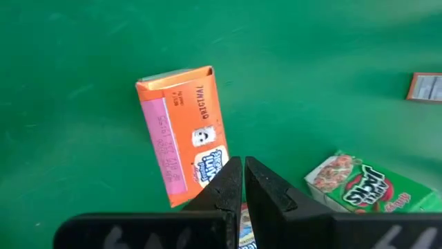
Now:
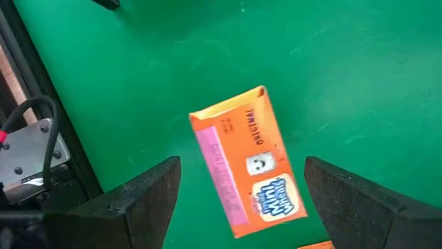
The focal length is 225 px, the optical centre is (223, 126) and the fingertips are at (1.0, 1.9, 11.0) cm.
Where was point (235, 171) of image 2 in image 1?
[180, 143]
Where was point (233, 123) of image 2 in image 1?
[184, 97]
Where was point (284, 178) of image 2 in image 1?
[221, 149]
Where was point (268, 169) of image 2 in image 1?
[210, 141]
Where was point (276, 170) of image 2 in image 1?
[216, 142]
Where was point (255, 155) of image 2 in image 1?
[200, 128]
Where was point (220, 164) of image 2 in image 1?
[166, 136]
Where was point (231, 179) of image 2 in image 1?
[175, 150]
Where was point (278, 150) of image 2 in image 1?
[219, 125]
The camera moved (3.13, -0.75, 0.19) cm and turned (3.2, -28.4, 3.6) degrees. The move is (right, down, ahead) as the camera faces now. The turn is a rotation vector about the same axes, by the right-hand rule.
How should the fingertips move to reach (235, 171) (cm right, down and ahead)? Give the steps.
Same point in image 1: (180, 143)
Lens distortion: small
With the camera's turn undone = (180, 143) rotated by (-3.2, 28.4, -3.6) degrees = (296, 156)
Parallax in x = 296 - 235 = 61 px
Pixels from centre = 296 - 223 = 73 px
Depth = (focal length * move right - pixels from centre * move ahead) / parallax = (225 * 3.13 - 73 * 0.19) / 61 = (704.25 - 13.87) / 61 = 690.38 / 61 = 11.3 cm
Right of the camera = (x - centre x) * depth / focal length = (235 - 223) * 11.3 / 225 = 0.6 cm
Down from the camera = (y - centre y) * depth / focal length = (171 - 126) * 11.3 / 225 = 2.3 cm
Offset = (right, down, depth) - fingertips = (0.6, 2.3, 11.3) - (1.0, 1.9, 11.0) = (-0.4, 0.4, 0.3) cm
Between the fingers? yes
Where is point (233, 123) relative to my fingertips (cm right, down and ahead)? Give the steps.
Same point in image 1: (184, 97)
Lens distortion: small
With the camera's turn undone = (184, 97) rotated by (-3.2, 28.4, -3.6) degrees = (297, 108)
Parallax in x = 297 - 233 = 64 px
Pixels from centre = 297 - 223 = 74 px
Depth = (focal length * move right - pixels from centre * move ahead) / parallax = (225 * 3.13 - 74 * 0.19) / 64 = (704.25 - 14.06) / 64 = 690.19 / 64 = 10.8 cm
Right of the camera = (x - centre x) * depth / focal length = (233 - 223) * 10.8 / 225 = 0.5 cm
Down from the camera = (y - centre y) * depth / focal length = (123 - 126) * 10.8 / 225 = -0.1 cm
Offset = (right, down, depth) - fingertips = (0.5, -0.1, 10.8) - (1.0, 1.9, 11.0) = (-0.5, -2.0, -0.2) cm
Between the fingers? no
